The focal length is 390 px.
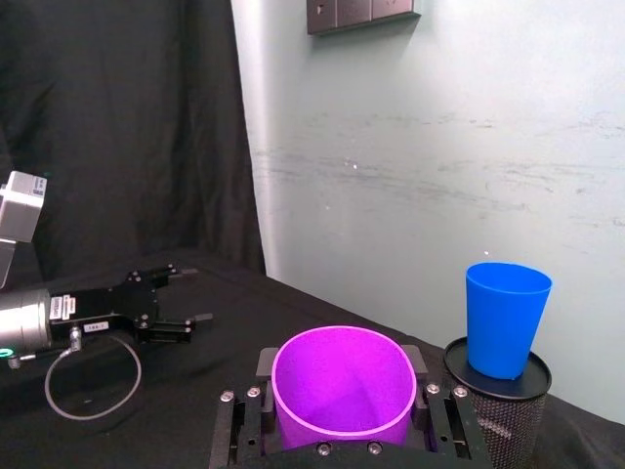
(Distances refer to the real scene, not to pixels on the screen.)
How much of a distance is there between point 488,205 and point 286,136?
21.66 inches

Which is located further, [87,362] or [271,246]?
[271,246]

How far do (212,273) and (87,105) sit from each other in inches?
16.51

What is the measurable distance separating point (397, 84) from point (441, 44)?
0.359 ft

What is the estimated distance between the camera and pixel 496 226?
712 mm

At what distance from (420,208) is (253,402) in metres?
0.73

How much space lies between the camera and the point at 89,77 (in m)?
0.75

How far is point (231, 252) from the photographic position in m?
1.08

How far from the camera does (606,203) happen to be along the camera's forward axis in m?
0.59

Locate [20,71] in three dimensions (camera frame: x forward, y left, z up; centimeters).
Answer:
(68.9, 52.7, 29.5)

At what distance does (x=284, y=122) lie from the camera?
3.349 feet

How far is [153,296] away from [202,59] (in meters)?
0.70

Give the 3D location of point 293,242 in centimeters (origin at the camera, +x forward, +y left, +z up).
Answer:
(111.9, 5.3, -2.3)

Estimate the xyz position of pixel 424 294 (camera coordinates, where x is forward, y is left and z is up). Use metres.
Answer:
(0.856, -0.251, -0.133)

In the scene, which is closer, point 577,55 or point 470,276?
point 470,276

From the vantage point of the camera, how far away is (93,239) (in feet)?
2.70

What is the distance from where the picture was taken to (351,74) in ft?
2.77

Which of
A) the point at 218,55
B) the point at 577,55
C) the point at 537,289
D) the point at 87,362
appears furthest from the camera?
the point at 218,55

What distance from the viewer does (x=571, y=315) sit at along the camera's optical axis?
660 mm

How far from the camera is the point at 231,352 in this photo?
1.682 feet

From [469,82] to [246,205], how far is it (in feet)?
2.07

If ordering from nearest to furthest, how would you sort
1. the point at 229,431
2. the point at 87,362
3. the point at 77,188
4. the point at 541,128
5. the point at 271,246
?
the point at 229,431, the point at 87,362, the point at 541,128, the point at 77,188, the point at 271,246

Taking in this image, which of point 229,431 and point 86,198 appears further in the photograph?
point 86,198
